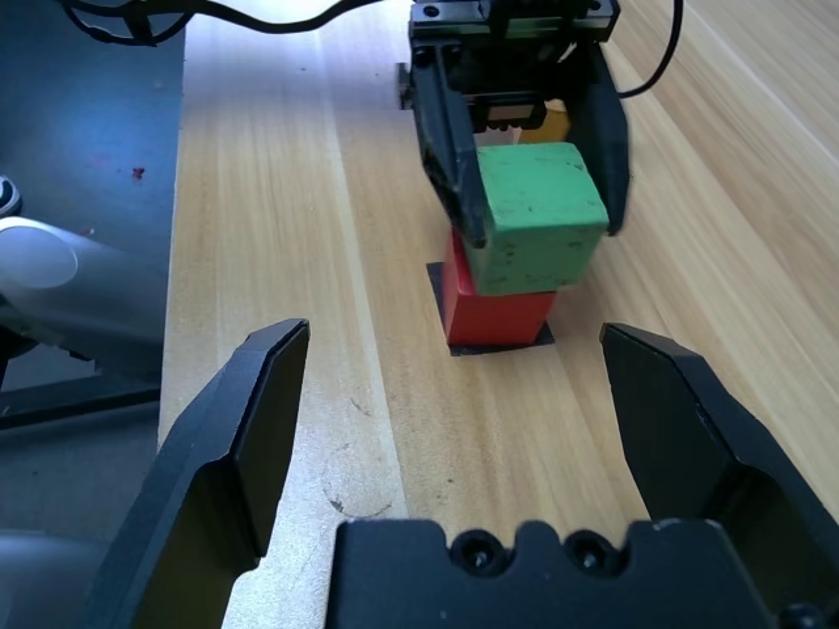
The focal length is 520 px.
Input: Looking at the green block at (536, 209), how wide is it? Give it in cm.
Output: Just about 3.9 cm.
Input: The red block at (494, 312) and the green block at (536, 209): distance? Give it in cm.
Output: 5.0 cm
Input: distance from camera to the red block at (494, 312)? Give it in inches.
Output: Roughly 8.1 in.
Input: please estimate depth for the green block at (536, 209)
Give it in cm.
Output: The depth is 16.8 cm.
